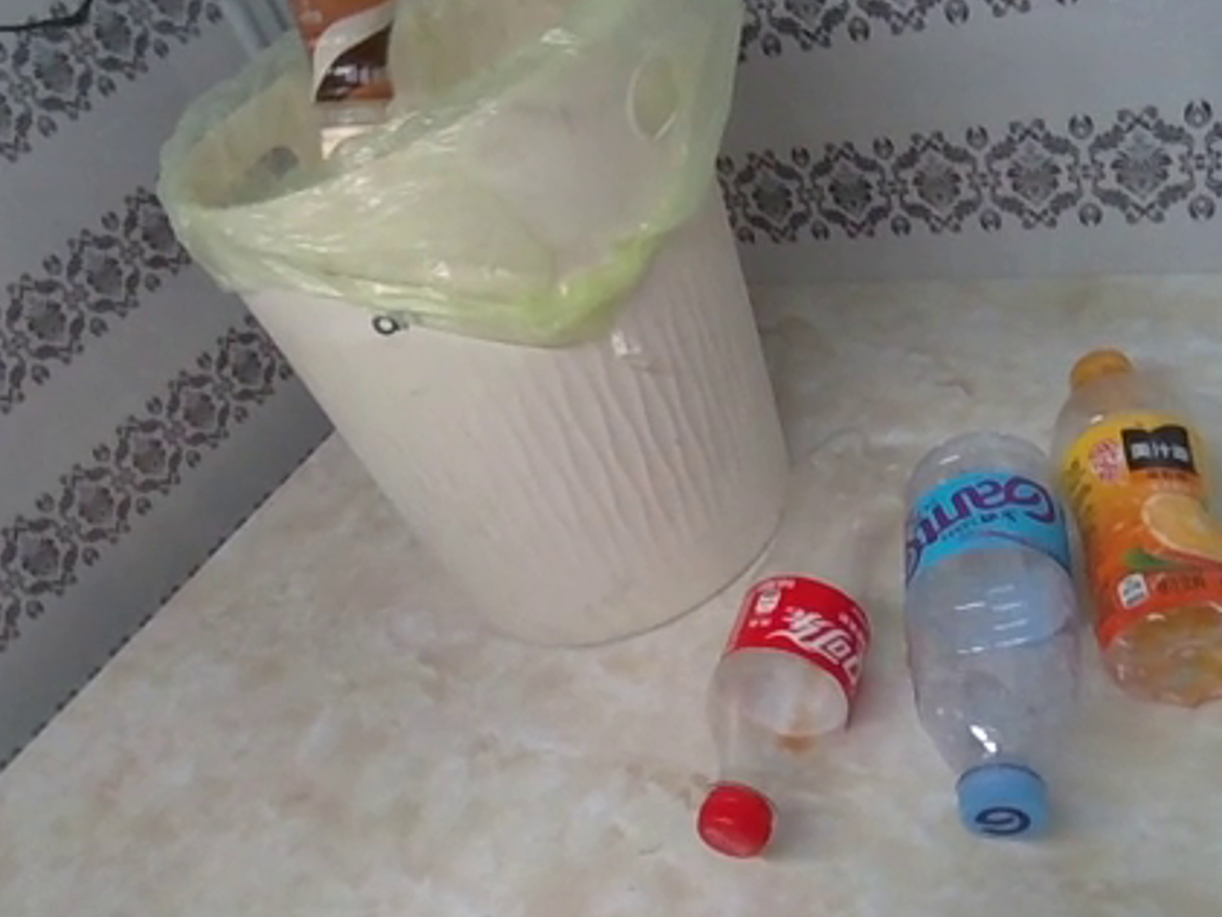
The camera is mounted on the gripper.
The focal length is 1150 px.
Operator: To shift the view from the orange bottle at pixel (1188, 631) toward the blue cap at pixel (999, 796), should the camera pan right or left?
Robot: Left
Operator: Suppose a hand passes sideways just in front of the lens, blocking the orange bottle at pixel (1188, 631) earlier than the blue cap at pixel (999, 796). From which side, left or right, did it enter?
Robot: Right
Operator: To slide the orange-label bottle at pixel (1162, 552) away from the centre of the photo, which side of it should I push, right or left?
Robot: Left
